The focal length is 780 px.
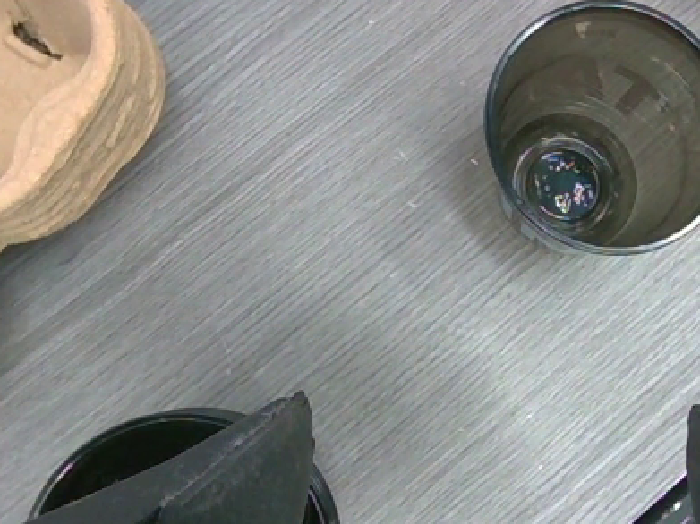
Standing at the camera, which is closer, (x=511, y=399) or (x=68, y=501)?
(x=68, y=501)

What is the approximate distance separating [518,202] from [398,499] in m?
0.151

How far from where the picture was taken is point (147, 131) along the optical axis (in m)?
0.320

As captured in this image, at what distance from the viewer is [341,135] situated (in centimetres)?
35.8

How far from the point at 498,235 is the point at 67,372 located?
7.63 inches

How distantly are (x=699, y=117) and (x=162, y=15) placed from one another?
9.31 inches

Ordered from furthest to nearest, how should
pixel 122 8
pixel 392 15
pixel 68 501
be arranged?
pixel 392 15
pixel 122 8
pixel 68 501

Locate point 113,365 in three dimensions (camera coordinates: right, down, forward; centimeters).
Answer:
(-9.8, 4.5, 35.3)

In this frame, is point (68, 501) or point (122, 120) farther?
point (122, 120)

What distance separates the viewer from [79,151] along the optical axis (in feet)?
0.943

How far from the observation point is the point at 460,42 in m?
0.359

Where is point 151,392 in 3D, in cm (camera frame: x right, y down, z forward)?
(-8.2, 5.7, 35.0)

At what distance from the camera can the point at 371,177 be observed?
0.354 meters

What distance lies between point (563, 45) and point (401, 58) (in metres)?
0.101

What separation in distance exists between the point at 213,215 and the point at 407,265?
0.283ft

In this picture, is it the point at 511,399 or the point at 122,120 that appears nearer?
the point at 122,120

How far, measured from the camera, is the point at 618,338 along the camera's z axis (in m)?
0.336

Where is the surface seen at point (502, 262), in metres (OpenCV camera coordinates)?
(0.069, 0.000, 0.345)

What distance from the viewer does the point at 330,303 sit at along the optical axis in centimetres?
34.9

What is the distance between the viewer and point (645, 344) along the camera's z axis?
0.334m

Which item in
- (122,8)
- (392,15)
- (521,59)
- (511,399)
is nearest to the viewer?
(521,59)

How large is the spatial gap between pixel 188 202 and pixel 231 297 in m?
0.045

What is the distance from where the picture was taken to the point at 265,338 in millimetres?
349
